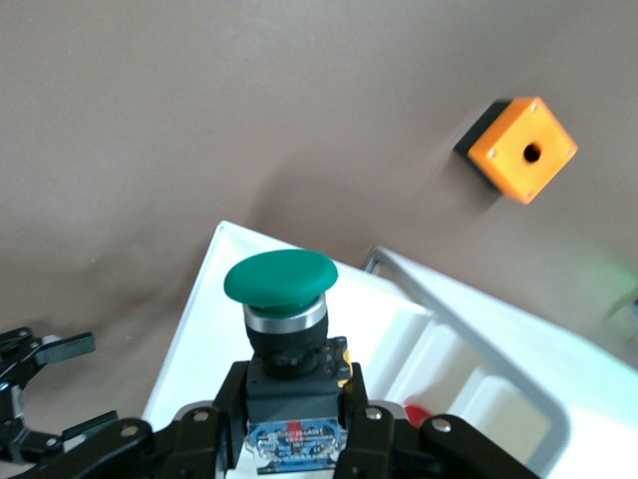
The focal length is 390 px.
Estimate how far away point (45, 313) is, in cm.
40.3
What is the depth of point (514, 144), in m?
0.377
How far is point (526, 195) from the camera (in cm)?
39.9
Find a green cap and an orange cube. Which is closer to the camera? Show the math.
Green cap: at (280, 278), depth ≈ 12.8 cm
Orange cube: at (518, 150), depth ≈ 38.0 cm
Depths: 12.8 < 38.0
Closer: green cap
